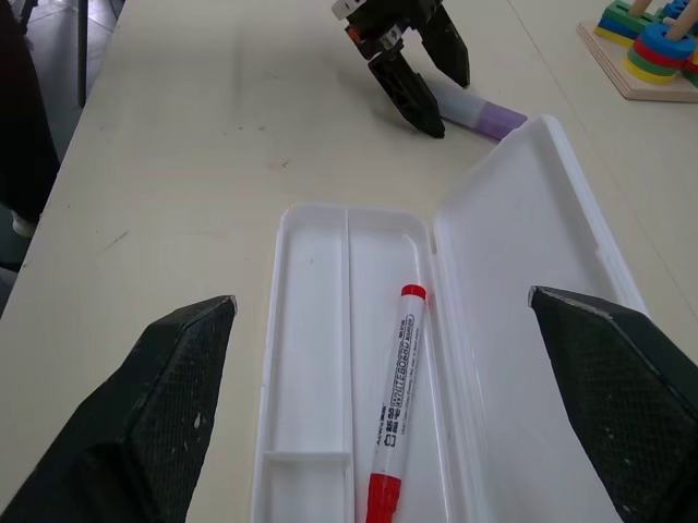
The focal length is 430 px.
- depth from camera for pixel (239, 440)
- 18.8 cm
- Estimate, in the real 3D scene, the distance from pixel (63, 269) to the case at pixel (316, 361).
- 14.0 cm
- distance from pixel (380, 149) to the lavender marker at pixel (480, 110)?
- 8.8 cm
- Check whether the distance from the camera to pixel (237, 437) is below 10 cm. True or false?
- False
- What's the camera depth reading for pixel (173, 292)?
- 22.2 cm
